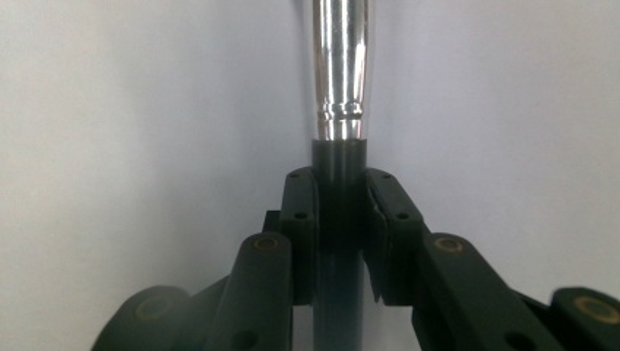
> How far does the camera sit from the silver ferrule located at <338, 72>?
about 8 centimeters
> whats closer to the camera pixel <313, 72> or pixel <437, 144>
pixel <313, 72>
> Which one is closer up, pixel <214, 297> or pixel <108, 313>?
pixel <214, 297>
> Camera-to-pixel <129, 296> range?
about 12 centimeters
